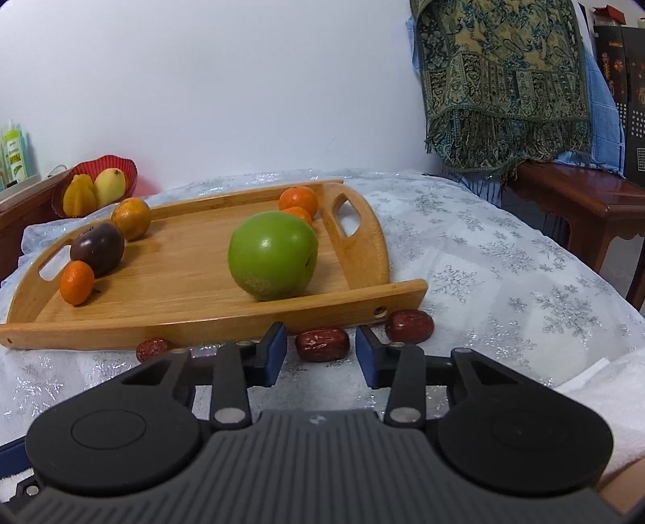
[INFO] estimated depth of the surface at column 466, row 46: 484 mm
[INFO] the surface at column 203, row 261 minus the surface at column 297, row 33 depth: -297 mm
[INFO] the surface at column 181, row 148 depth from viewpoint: 654 mm
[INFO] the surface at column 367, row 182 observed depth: 512 mm
